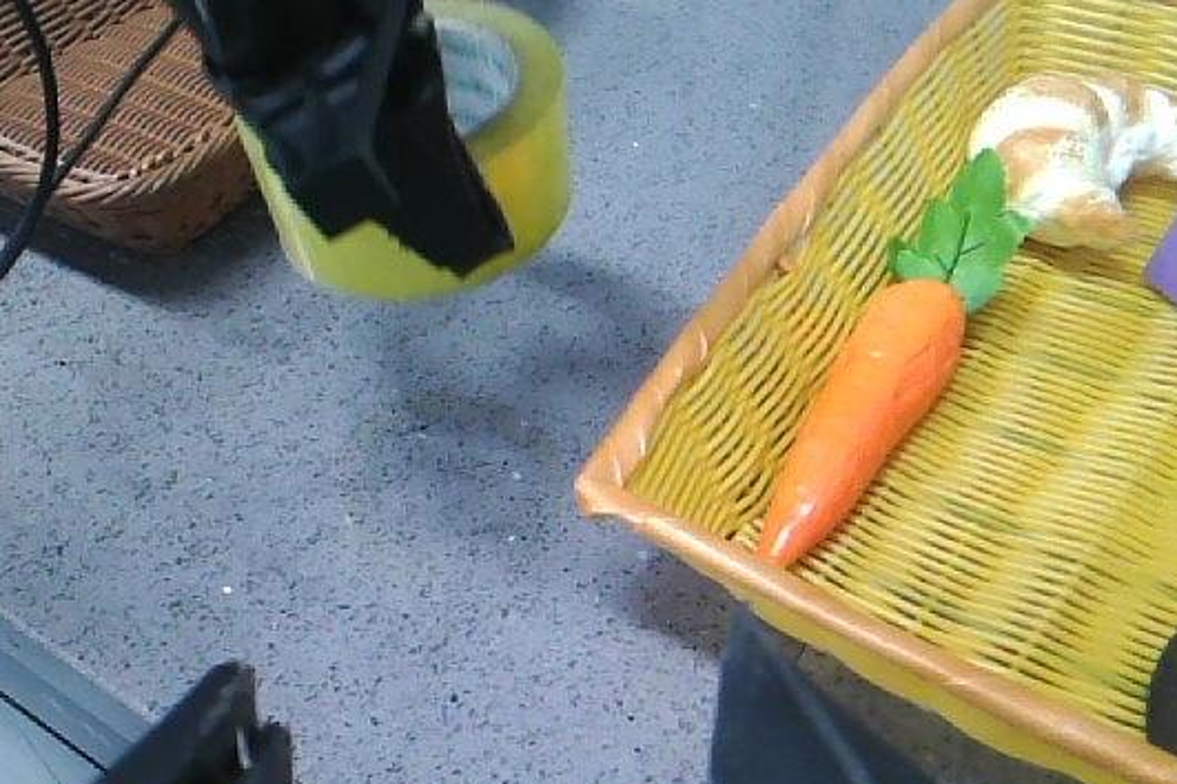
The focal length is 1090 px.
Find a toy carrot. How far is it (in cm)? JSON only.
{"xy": [889, 373], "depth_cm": 38.6}
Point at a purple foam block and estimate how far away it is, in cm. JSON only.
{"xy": [1167, 271], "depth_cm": 44.0}
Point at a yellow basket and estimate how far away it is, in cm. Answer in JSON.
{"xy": [1002, 583], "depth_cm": 36.3}
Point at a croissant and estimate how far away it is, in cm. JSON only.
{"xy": [1071, 138], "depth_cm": 44.2}
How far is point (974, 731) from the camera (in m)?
0.31
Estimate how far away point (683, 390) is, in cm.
35.3
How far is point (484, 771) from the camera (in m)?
0.33
